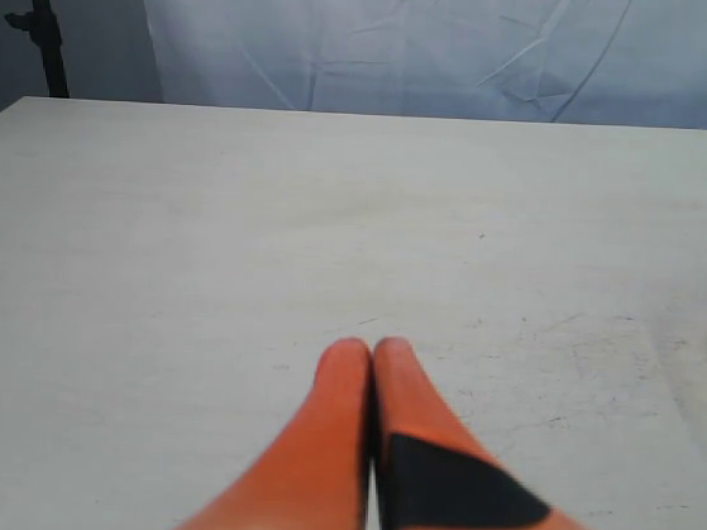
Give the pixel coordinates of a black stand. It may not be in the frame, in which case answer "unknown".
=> 44,23
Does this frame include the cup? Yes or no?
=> no
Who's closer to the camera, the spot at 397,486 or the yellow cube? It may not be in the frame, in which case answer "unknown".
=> unknown
